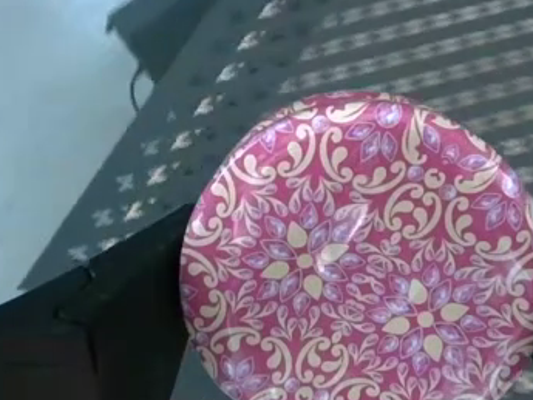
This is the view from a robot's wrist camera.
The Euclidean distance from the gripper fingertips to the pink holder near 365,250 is 1 inch.
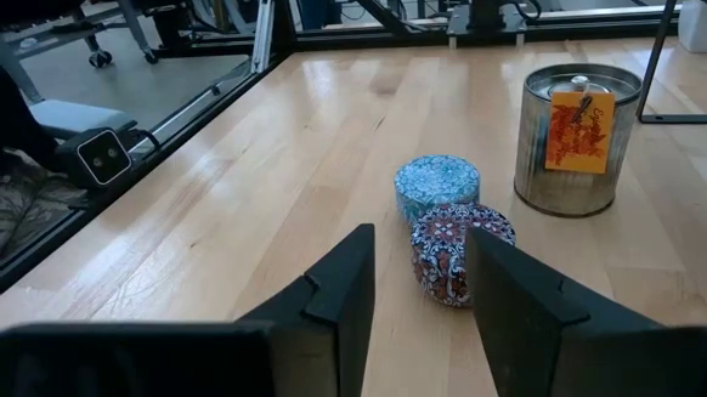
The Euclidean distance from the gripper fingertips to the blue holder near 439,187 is 7 inches.
